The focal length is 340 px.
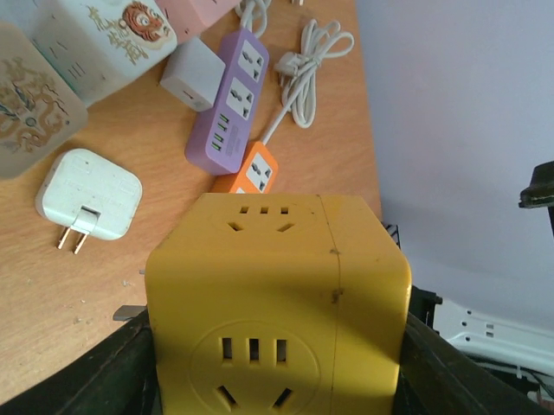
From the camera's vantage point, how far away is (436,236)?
73.4cm

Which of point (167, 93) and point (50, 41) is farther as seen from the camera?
point (167, 93)

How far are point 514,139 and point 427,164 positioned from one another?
0.15 m

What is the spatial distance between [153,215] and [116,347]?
0.25m

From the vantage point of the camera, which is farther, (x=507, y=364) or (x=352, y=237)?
(x=507, y=364)

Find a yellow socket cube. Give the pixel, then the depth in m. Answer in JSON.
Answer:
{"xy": [277, 294], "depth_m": 0.071}

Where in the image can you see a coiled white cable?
(307, 60)

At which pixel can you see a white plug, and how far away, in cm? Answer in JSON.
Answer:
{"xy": [89, 194], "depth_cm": 24.7}

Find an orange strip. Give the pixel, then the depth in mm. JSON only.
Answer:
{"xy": [255, 169], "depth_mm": 371}

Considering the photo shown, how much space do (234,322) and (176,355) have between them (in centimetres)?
1.4

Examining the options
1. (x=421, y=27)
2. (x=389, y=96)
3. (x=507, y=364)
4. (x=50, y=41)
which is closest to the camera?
(x=50, y=41)

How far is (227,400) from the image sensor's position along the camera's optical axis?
78mm

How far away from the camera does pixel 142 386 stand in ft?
0.18

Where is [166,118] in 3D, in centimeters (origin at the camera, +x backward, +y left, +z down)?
(-31.8, 10.1, -8.2)

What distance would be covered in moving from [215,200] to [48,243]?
19.7 centimetres

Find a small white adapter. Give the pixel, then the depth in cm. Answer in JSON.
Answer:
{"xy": [192, 73], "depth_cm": 30.8}

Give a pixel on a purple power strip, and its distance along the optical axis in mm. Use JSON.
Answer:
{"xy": [229, 99], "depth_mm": 341}

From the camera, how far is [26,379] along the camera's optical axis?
22.7 centimetres

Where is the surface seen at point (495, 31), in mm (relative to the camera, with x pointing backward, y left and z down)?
(-578, -381, -299)

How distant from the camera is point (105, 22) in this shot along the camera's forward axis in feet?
0.61

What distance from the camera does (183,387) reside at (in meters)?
0.07

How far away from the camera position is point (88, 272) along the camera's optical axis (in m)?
0.26

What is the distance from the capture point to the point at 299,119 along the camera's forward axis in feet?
1.52
